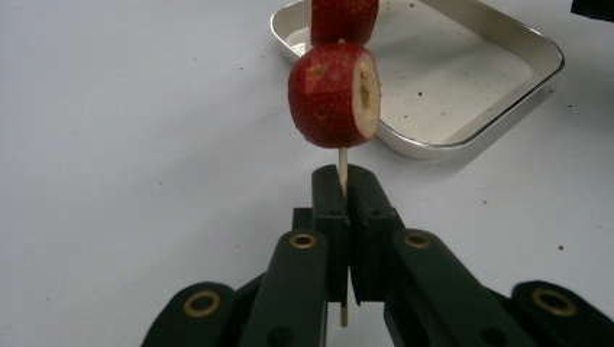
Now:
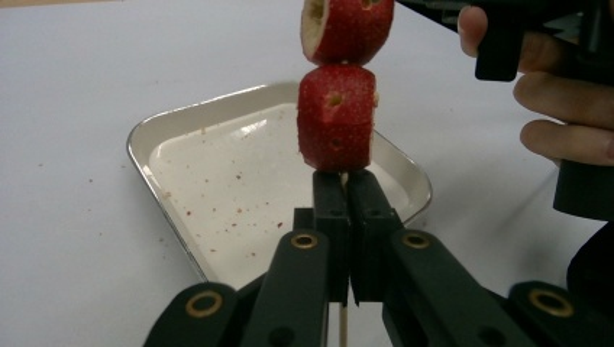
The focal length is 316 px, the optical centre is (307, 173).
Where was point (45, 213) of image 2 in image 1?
[216, 94]
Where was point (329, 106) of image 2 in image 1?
moved
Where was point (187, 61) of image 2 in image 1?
out of view
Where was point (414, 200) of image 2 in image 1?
[539, 71]
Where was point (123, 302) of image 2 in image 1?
[309, 155]
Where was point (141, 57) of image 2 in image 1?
out of view
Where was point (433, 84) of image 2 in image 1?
out of view
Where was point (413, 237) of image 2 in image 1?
on the gripper
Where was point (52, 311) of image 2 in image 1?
[257, 161]
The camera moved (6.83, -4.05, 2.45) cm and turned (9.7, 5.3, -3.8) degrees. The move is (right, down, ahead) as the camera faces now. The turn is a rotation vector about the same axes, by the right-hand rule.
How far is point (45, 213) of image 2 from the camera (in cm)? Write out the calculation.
Match in image 1: (216, 94)
Lens distortion: small
With the camera's turn undone = (216, 94) rotated by (-9.7, -5.3, 3.8) degrees = (190, 141)
Disparity in x = 190 − 45 = 145 px
Pixels from centre = 190 − 307 = -117 px
Depth = (focal length × move right − pixels from centre × move ahead) / disparity = (316 × 6.83 − (-117) × 2.45) / 145 = (2158.28 − (-286.65)) / 145 = 2444.93 / 145 = 16.9 cm
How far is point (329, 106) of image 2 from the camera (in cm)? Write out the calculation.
Match in image 1: it moved, so can't triangulate
Depth ≈ 8.2 cm
